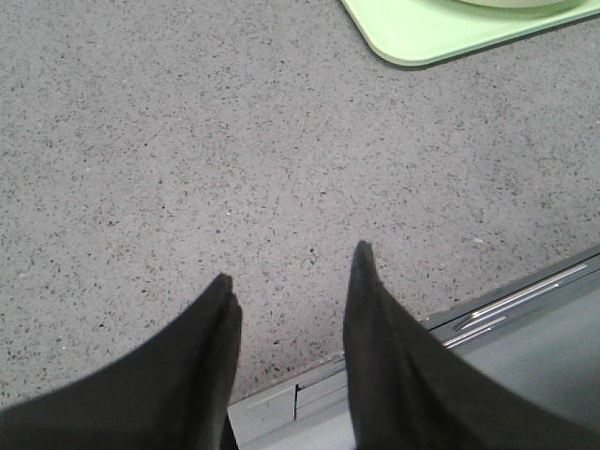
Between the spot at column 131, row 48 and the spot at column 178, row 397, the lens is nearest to the spot at column 178, row 397.
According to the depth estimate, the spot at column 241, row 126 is 32.9cm from the camera.
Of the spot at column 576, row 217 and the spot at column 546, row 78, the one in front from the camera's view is the spot at column 576, row 217.
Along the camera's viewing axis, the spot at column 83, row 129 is 32.6cm out.
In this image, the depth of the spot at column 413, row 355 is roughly 8.0cm.
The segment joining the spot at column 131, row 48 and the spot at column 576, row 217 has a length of 34.2cm.
